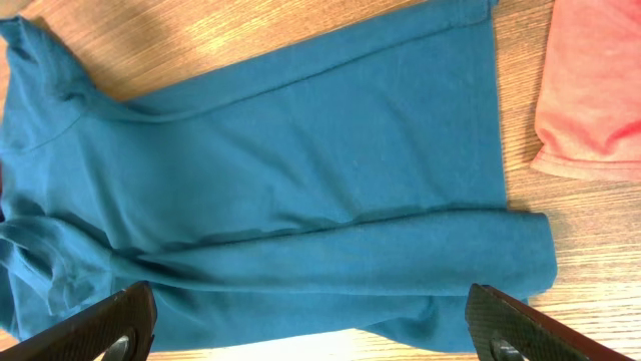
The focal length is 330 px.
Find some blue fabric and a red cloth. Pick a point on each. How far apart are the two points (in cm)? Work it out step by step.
Blue fabric: at (283, 189), depth ≈ 34.6 cm
Red cloth: at (588, 109), depth ≈ 25.3 cm
Difference across the image ≈ 25.7 cm
Depth difference = 34.6 - 25.3 = 9.3 cm
Total distance = sqrt(difference across the image^2 + depth difference^2) = sqrt(25.7^2 + 9.3^2) = 27.3 cm
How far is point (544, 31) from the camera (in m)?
0.264
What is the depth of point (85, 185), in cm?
44.2
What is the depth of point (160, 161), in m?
0.397
